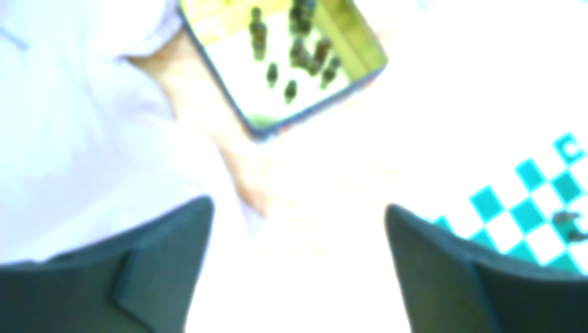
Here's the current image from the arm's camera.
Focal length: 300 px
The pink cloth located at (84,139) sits 16.6 centimeters from the gripper's fingertips.
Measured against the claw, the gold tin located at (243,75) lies left.
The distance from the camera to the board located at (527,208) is 36.0 centimeters.
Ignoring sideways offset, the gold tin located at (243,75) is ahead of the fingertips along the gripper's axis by 22.3 centimeters.
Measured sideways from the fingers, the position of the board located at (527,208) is 27.6 centimeters to the right.
